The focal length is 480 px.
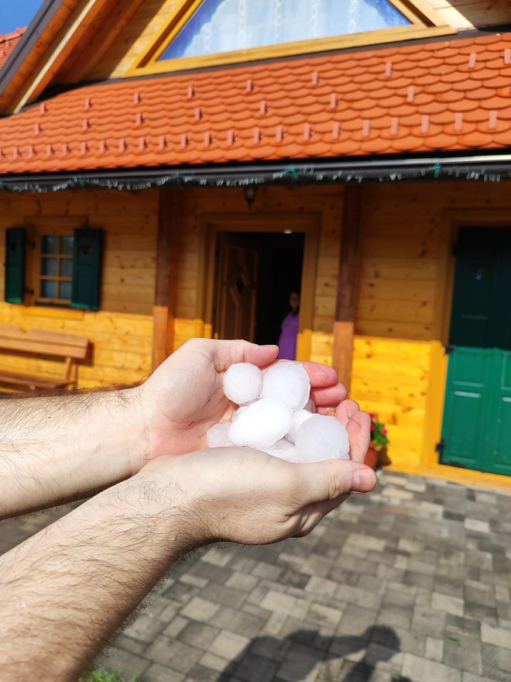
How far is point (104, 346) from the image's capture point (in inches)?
289

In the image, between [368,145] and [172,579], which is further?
[368,145]

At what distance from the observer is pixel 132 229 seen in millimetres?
7051

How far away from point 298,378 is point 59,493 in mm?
1068

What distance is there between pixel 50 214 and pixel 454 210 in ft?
19.5

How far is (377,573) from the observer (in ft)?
11.6

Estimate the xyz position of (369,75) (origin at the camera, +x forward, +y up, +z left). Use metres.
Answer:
(5.25, 2.90, -1.25)

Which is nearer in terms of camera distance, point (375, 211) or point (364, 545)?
point (364, 545)

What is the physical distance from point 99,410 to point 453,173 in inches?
148

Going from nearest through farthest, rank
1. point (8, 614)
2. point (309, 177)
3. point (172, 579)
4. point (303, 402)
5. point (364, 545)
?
point (8, 614) < point (303, 402) < point (172, 579) < point (364, 545) < point (309, 177)

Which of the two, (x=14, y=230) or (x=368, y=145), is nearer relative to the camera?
(x=368, y=145)

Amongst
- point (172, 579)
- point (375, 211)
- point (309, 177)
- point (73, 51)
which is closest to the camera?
point (172, 579)

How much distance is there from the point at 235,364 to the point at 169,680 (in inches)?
66.2

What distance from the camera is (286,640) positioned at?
2.78 m

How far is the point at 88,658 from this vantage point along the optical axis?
1020mm

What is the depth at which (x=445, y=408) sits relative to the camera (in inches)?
224

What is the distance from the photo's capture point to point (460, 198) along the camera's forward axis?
540 centimetres

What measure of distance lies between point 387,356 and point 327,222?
1828 mm

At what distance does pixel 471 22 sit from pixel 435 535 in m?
5.46

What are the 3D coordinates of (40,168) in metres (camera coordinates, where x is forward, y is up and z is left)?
(5.99, 2.15, 2.68)

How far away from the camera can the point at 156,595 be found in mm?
3109

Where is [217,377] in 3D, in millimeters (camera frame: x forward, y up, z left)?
(2197, -165, 176)

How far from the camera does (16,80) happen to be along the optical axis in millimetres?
7082
